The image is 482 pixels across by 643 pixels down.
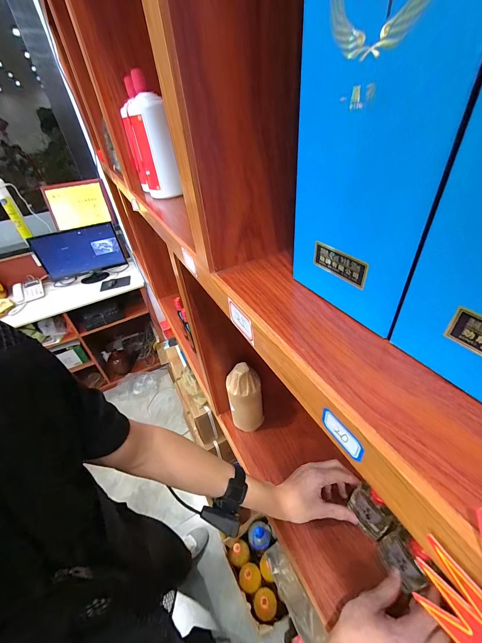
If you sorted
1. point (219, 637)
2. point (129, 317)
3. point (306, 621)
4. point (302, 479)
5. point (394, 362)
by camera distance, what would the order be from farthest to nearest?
point (129, 317), point (219, 637), point (306, 621), point (302, 479), point (394, 362)

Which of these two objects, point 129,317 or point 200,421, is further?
point 129,317

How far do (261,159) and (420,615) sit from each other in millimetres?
561

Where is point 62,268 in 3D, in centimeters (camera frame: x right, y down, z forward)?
(-145.5, -43.4, 214.8)

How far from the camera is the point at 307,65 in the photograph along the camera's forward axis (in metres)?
0.155

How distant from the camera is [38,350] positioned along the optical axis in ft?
0.877

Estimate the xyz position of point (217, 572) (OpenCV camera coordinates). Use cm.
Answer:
(-10.6, 114.3, 120.1)

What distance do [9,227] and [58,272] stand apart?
488 mm

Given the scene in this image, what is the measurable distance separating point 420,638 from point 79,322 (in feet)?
7.088

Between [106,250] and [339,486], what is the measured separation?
7.541 feet

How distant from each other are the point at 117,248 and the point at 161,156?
1771 millimetres

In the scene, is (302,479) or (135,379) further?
(135,379)

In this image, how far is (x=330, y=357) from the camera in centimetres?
15.8

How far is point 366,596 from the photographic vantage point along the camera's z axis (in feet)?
1.245

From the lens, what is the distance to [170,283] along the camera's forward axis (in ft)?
3.707

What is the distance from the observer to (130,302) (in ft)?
6.494

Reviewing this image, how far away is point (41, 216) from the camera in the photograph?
6.963ft

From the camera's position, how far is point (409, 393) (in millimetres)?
134

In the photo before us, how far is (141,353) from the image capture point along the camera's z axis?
2.483 meters

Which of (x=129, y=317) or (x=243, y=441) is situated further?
(x=129, y=317)

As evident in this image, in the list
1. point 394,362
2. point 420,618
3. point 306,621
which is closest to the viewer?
point 394,362

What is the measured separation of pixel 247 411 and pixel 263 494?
0.164 m

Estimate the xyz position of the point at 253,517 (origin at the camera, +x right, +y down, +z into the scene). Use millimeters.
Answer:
(54, 838, 1127)
